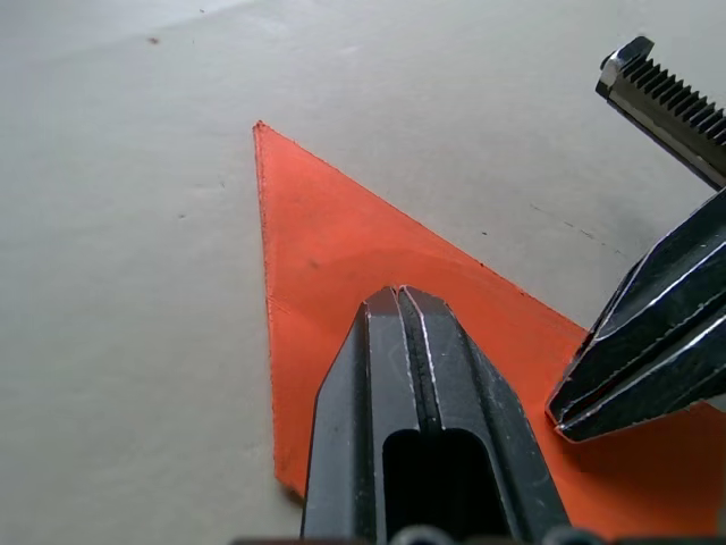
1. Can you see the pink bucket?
No.
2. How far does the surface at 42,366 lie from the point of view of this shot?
Around 0.084 metres.
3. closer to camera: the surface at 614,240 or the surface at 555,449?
The surface at 555,449.
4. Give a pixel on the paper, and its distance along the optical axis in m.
340,262, 0.104 metres
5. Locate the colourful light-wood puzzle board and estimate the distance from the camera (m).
Colourful light-wood puzzle board not found.
